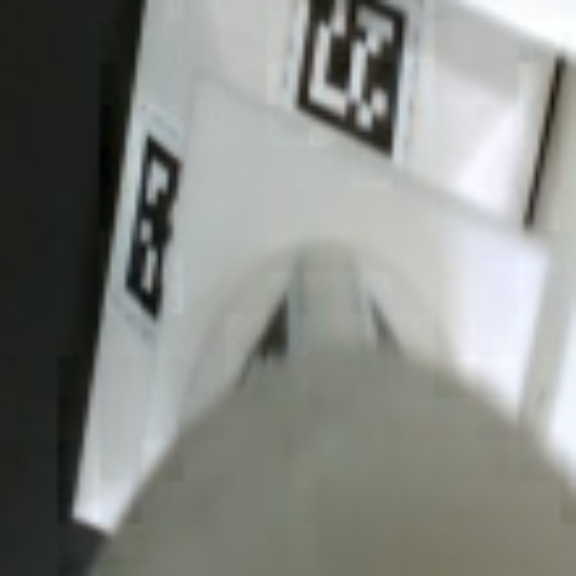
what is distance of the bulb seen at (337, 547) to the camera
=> 0.061 m
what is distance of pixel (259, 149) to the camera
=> 0.121 m
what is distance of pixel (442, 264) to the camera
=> 0.124 m
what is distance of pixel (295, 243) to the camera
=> 0.124 m
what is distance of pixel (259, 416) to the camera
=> 0.068 m
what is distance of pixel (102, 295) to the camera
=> 0.190 m
